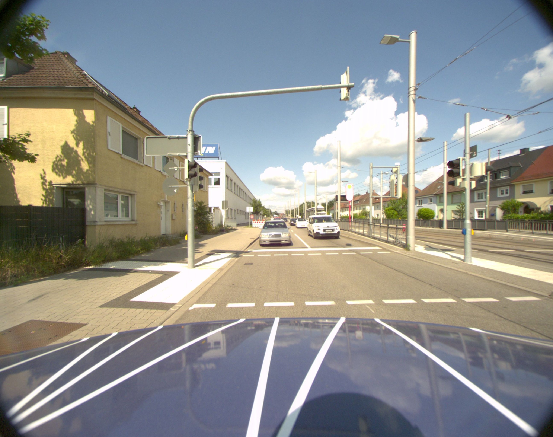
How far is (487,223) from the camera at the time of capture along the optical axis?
1545cm

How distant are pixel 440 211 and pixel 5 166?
168 ft

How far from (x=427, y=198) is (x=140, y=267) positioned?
50.6 metres

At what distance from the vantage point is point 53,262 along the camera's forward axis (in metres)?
5.08

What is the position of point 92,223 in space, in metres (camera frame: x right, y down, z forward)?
(-6.86, 0.09, 7.20)

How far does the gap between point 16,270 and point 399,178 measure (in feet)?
50.9

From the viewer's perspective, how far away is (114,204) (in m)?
8.44

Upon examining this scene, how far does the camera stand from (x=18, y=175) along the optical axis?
705 centimetres

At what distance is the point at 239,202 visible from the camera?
4053 centimetres

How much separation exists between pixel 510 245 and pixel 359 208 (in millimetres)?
58509

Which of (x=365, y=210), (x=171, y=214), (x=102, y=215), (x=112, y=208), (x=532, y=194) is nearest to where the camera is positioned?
(x=102, y=215)

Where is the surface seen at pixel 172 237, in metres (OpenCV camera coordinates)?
(-6.53, 1.04, 12.07)

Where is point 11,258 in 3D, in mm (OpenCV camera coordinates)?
(-7022, 1005, 5126)

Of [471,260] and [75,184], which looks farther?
[75,184]

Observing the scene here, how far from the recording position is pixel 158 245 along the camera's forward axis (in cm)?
975

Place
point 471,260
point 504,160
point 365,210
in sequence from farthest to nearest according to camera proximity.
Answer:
point 365,210 → point 504,160 → point 471,260

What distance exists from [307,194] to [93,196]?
3815 cm

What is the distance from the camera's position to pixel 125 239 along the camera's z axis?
28.7 feet

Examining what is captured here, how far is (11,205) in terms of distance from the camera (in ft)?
23.3

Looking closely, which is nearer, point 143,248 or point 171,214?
point 143,248

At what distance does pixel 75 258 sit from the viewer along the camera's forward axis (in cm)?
587

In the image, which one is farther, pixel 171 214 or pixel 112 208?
pixel 171 214

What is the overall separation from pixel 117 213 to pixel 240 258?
5826mm
